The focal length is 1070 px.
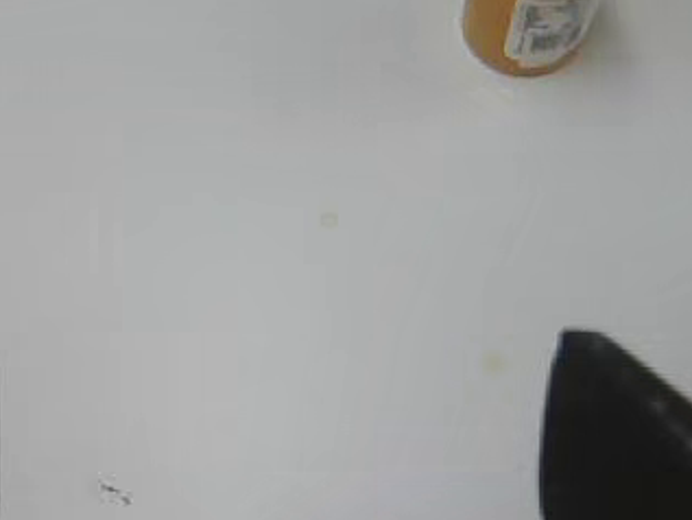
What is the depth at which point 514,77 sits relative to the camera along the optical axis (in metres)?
0.453

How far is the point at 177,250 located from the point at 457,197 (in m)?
0.114

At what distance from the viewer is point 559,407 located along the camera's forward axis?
0.118 metres

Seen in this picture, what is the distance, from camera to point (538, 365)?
1.349 ft

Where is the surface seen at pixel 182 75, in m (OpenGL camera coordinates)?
(-0.071, 0.079, -0.455)

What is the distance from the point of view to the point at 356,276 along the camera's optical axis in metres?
0.424

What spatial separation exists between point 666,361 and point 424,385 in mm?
87

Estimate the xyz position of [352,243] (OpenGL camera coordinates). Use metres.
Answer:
(0.003, 0.007, -0.428)

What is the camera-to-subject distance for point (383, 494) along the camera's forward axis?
396 millimetres

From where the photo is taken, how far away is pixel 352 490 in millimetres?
397

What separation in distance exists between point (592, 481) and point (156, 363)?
1.043ft

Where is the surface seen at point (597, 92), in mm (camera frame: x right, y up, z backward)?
(103, 69, -450)

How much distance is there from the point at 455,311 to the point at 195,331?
3.92 inches

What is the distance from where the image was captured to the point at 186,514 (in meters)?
0.394

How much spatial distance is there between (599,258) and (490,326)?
1.98 inches

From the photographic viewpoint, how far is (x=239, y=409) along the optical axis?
407mm

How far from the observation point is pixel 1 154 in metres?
0.441

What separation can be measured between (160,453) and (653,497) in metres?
0.323
